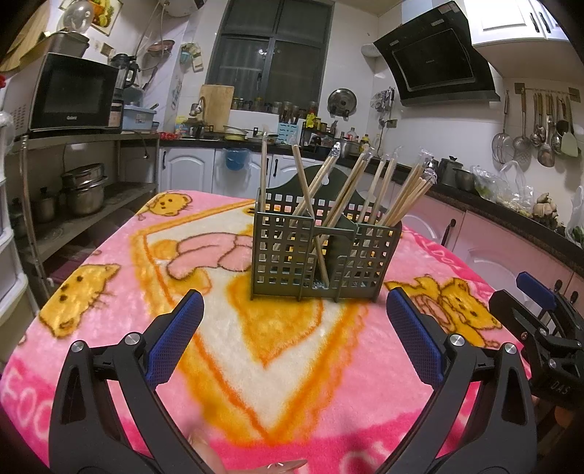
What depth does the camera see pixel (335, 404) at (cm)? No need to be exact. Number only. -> 14
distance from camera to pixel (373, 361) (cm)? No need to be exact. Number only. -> 19
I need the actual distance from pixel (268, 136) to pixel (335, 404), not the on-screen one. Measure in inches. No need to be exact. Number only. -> 74
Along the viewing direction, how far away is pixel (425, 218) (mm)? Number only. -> 680
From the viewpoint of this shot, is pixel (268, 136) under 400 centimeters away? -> yep
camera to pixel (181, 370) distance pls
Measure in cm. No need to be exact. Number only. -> 15
